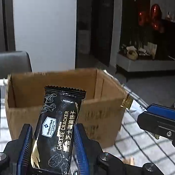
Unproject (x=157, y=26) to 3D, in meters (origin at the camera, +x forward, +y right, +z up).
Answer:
(2.347, 1.276, 1.041)

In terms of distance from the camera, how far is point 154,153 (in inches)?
14.14

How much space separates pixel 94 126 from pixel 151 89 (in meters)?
2.315

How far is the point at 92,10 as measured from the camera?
10.966ft

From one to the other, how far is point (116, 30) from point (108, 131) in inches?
103.35

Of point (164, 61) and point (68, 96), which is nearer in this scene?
point (68, 96)

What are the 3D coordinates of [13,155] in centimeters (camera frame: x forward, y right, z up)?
(7.5, -4.1, -4.0)

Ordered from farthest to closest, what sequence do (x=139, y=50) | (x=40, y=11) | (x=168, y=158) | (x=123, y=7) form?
(x=139, y=50)
(x=123, y=7)
(x=40, y=11)
(x=168, y=158)

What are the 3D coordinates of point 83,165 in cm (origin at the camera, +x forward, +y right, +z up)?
(8.1, 0.0, -4.5)

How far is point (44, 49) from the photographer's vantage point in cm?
141.4

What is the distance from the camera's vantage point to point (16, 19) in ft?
3.842

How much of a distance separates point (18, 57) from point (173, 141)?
2.433ft

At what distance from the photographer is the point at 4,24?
1194mm

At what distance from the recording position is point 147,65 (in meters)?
2.544

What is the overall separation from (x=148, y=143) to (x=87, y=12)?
362.0 cm

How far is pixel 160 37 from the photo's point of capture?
8.892 ft

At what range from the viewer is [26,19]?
1.209 meters

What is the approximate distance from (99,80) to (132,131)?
18.0cm

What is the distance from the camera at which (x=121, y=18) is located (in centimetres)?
243.7

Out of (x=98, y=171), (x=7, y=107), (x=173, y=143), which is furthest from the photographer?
(x=7, y=107)

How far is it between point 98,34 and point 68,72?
314.8cm

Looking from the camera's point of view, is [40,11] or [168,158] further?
[40,11]

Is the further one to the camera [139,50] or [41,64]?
[139,50]
